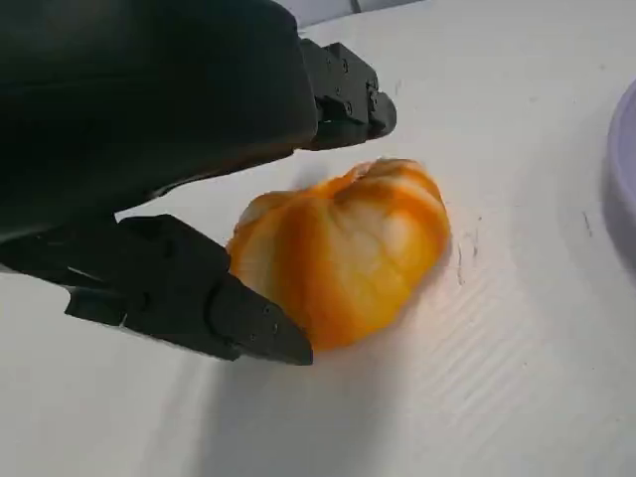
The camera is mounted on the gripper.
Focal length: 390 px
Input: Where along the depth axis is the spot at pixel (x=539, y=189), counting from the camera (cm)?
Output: around 18.4 cm
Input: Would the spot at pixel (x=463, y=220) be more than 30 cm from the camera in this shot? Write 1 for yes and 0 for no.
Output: 0
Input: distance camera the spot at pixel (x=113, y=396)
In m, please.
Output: around 0.199 m
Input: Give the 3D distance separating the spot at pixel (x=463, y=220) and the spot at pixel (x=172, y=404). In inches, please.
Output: around 6.5 in
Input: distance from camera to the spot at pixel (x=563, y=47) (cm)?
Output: around 24.6 cm
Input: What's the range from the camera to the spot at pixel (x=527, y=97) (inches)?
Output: around 9.0 in
